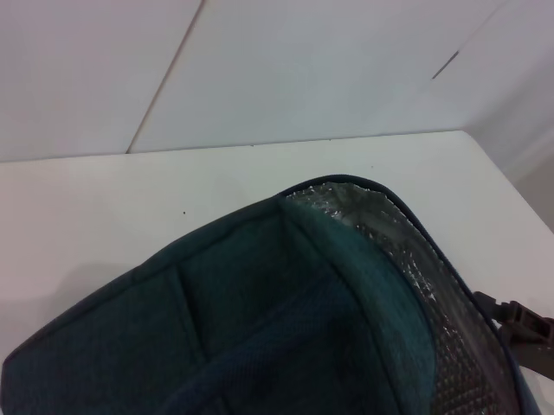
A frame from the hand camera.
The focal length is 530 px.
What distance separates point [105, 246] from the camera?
39.4 centimetres
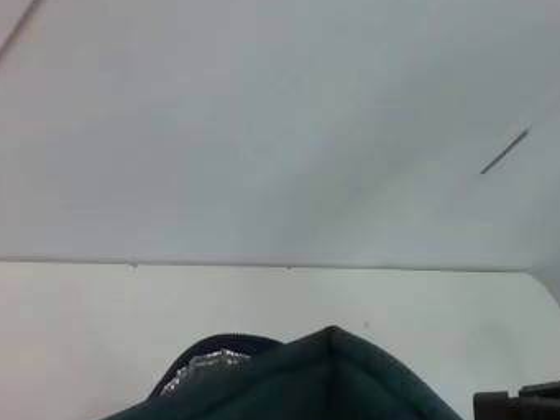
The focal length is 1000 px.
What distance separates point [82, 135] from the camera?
42.8 centimetres
